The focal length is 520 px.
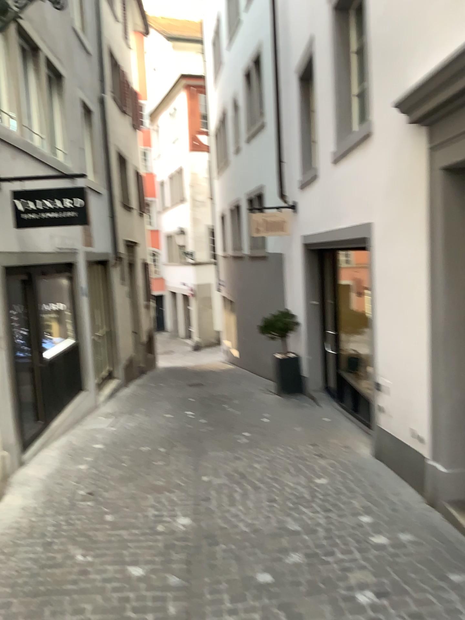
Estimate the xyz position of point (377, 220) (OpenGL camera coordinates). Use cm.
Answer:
(124, 75, -446)

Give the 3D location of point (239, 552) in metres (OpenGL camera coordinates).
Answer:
(0.04, -1.55, -3.29)

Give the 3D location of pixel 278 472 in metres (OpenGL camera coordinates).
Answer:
(0.41, -1.50, -4.75)

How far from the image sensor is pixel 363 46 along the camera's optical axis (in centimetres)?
459

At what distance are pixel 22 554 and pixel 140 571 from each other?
2.81 feet

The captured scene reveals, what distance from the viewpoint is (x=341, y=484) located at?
14.2 ft

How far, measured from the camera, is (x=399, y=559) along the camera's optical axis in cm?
306

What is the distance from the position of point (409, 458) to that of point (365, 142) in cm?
274

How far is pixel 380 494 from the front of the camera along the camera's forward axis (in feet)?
13.3

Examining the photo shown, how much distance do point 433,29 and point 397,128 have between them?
82cm

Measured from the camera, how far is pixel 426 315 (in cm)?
371

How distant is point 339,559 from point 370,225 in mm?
2777

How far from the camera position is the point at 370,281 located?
480 centimetres

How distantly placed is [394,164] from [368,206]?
60 cm

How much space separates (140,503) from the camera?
4168mm

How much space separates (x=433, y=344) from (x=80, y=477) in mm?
3362

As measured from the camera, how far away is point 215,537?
3.52 m

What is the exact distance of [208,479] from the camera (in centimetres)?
468
